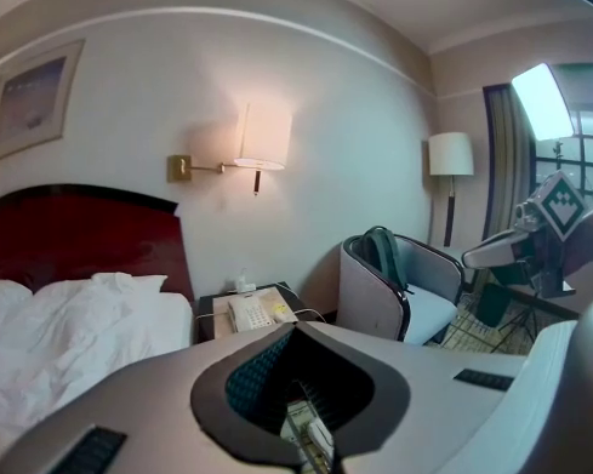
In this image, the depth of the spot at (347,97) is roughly 105.4 cm.
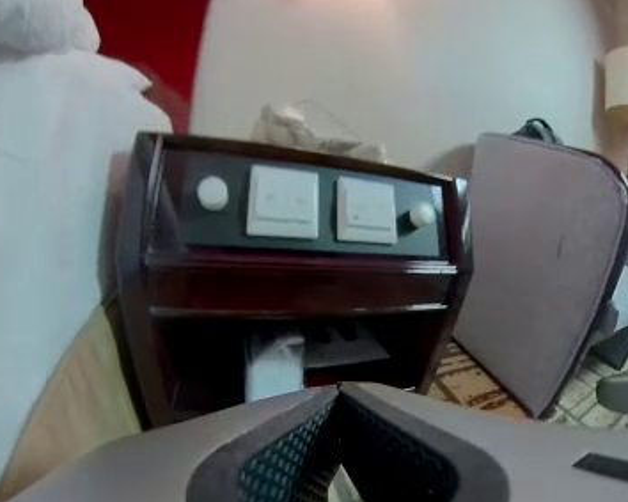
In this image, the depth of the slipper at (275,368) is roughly 41.8 cm.
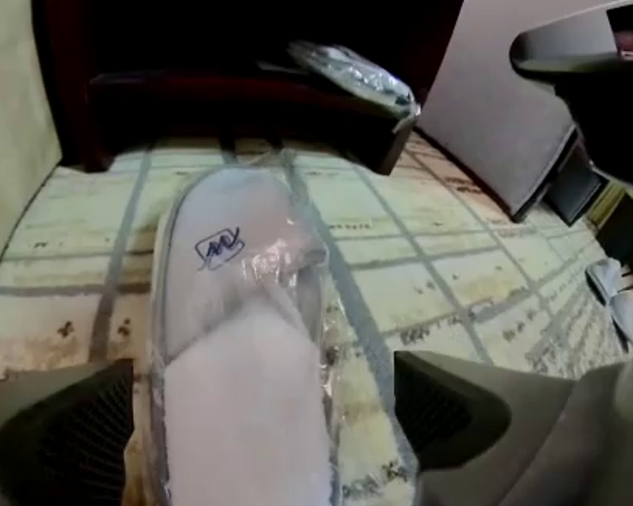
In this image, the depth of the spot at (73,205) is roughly 17.6 cm.
